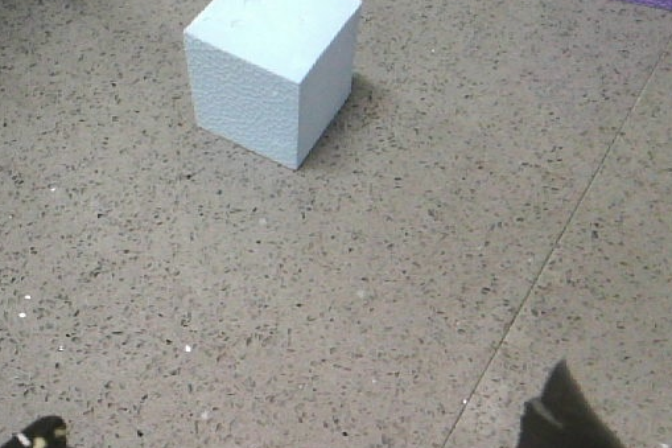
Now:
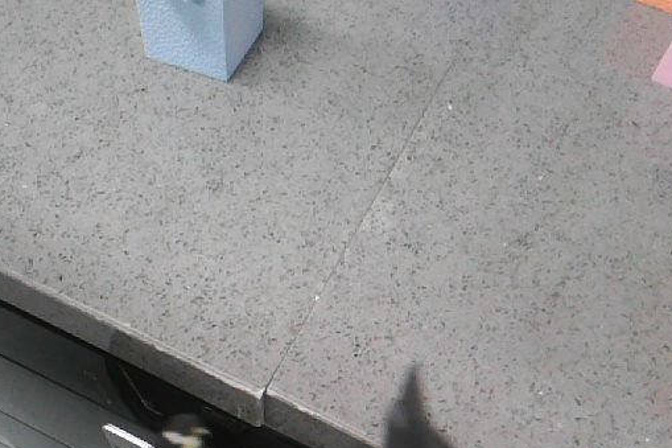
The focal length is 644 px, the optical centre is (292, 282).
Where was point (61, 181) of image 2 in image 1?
[69, 311]
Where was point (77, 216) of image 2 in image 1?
[83, 367]
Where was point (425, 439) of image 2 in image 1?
on the gripper
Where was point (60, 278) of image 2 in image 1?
out of view
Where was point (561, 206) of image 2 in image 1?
out of view
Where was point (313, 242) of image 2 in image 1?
[393, 441]
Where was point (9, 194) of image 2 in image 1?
[1, 326]
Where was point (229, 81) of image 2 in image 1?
[299, 170]
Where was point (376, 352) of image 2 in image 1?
out of view
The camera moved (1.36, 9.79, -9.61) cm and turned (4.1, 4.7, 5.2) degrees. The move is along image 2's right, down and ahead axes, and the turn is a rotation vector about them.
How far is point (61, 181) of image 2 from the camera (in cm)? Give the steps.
Same point in image 1: (69, 311)
Lens distortion: small
With the camera's turn undone = (69, 311) rotated by (-4.1, -4.7, -5.2) degrees = (12, 383)
Parallax in y = 383 − 181 = 202 px
Pixels from centre = 383 − 282 = 101 px
Depth = (focal length × move down − pixels from centre × move ahead) ÷ parallax = (644 × 9.79 − 101 × (-9.61)) ÷ 202 = (6304.76 − (-970.61)) ÷ 202 = 7275.37 ÷ 202 = 36.0 cm
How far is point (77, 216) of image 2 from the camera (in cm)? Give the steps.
Same point in image 1: (83, 367)
Lens distortion: small
With the camera's turn undone = (83, 367) rotated by (-4.1, -4.7, -5.2) degrees = (31, 440)
Parallax in y = 440 − 216 = 224 px
Pixels from centre = 440 − 282 = 158 px
Depth = (focal length × move down − pixels from centre × move ahead) ÷ parallax = (644 × 9.79 − 158 × (-9.61)) ÷ 224 = (6304.76 − (-1518.38)) ÷ 224 = 7823.14 ÷ 224 = 34.9 cm
